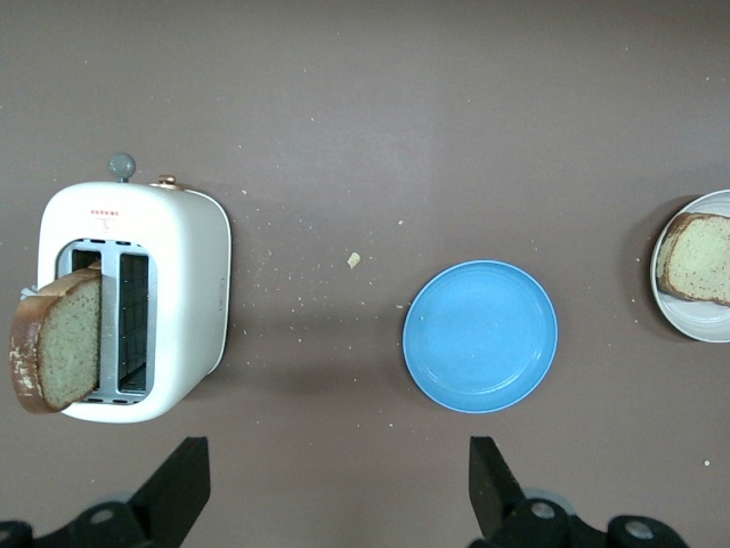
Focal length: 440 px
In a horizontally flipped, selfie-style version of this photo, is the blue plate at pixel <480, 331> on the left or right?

left

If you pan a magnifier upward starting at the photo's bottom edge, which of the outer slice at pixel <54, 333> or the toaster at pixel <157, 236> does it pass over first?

the outer slice

